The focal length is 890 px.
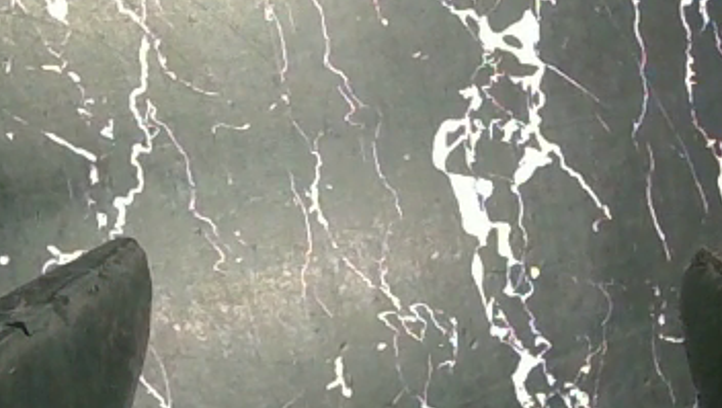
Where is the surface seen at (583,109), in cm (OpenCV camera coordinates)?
(9.4, -4.0, 36.7)

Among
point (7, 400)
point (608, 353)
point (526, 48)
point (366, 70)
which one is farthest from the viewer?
point (608, 353)

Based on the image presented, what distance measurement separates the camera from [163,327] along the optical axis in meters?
0.31

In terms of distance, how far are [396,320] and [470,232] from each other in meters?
0.04

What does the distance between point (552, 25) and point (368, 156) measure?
0.319 ft

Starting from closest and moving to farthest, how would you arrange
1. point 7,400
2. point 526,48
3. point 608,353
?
point 7,400 → point 526,48 → point 608,353

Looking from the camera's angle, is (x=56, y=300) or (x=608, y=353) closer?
(x=56, y=300)

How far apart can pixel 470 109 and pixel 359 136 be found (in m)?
0.05

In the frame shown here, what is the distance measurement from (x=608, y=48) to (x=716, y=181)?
0.284 ft

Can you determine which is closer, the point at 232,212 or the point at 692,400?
the point at 232,212

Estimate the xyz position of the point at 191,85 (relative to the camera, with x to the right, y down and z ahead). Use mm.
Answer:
(-57, -41, 306)

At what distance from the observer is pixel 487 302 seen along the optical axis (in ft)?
1.18

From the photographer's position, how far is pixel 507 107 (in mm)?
353

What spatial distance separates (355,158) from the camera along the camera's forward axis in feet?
1.09

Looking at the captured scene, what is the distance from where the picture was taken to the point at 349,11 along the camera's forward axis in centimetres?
32.4

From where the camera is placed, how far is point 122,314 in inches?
5.49

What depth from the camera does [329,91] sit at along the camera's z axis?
325 millimetres

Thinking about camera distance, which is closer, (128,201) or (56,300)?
(56,300)

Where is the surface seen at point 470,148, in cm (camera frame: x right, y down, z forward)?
(4.4, -2.2, 34.9)

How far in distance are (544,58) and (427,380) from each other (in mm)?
138

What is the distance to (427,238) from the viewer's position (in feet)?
1.14

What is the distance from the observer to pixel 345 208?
33.2 centimetres

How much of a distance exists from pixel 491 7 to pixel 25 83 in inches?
6.81
